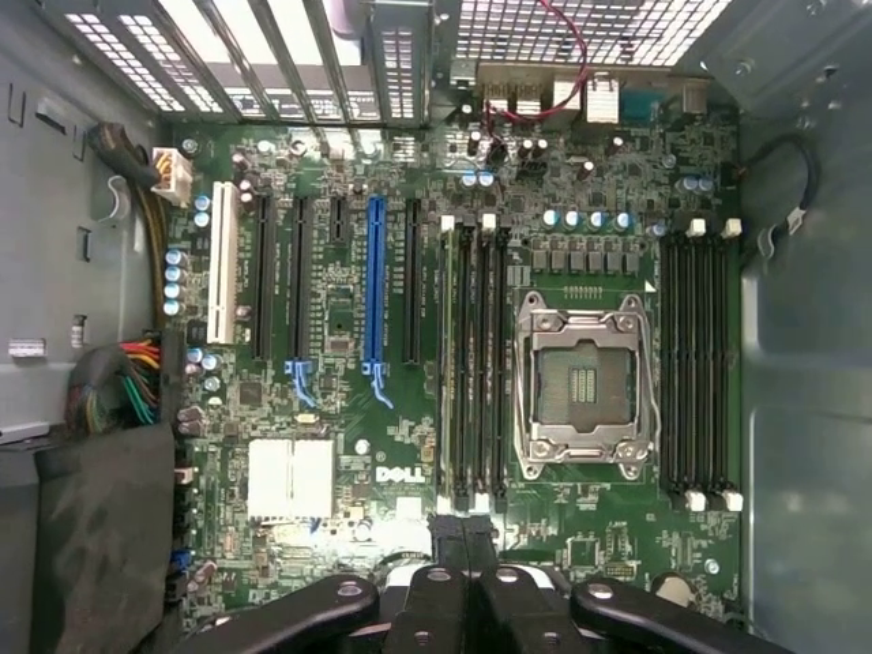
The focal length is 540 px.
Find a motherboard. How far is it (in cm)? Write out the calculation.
Pixel: (453, 319)
Edge pixels: (187, 371), (737, 366)
Apparent size = √((737 − 187)² + (371 − 366)²) = 550 px
Real size ≈ 30.2 cm
Depth = focal length × real size ÷ apparent size = 540 × 30.2 ÷ 550 = 29.7 cm
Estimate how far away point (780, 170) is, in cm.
27.2
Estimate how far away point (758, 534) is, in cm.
28.7
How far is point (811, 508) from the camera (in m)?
0.249
